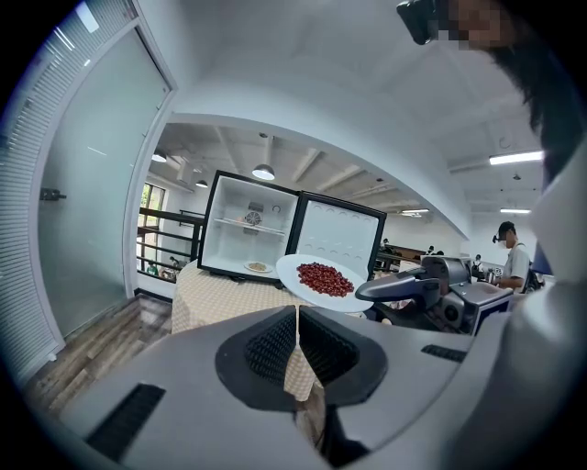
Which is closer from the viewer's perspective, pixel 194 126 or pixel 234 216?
pixel 234 216

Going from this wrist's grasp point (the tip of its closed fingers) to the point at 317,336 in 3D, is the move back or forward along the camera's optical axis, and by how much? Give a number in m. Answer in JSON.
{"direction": "back", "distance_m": 0.031}

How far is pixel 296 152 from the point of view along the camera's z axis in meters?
3.71

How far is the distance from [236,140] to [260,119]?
114.29 inches

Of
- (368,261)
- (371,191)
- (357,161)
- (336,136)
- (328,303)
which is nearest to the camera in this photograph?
(328,303)

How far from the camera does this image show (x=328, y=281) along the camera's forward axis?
194 millimetres

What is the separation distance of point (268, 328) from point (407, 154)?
9.615 ft

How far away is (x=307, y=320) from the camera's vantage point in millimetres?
90

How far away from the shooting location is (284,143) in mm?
3394

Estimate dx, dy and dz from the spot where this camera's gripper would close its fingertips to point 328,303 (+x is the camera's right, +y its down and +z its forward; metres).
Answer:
(0.032, 0.025, 0.041)

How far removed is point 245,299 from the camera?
20.09 inches

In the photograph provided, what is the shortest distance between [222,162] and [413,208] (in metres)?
7.43

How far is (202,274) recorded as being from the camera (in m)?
0.62

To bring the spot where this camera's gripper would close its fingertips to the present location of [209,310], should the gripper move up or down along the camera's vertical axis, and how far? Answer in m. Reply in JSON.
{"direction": "down", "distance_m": 0.195}

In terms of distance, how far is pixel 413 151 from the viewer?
177.3 centimetres

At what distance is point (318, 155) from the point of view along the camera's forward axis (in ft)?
11.76

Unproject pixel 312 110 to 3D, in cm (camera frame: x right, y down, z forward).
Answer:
(22.0, -158.0, 138.2)

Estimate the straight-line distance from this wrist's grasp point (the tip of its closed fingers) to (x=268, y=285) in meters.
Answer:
0.63

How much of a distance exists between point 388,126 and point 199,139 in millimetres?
4787

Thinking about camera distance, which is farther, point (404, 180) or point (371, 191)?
point (371, 191)

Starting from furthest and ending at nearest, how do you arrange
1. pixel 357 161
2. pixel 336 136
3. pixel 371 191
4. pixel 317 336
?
pixel 371 191
pixel 357 161
pixel 336 136
pixel 317 336

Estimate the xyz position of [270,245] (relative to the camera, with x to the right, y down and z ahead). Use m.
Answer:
(-0.155, 0.059, 0.863)

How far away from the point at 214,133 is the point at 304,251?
4430 mm

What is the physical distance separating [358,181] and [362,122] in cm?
282.6

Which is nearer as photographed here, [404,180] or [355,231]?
[355,231]

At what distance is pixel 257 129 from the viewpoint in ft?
4.57

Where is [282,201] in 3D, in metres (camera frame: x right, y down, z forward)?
(-0.067, -0.198, 0.772)
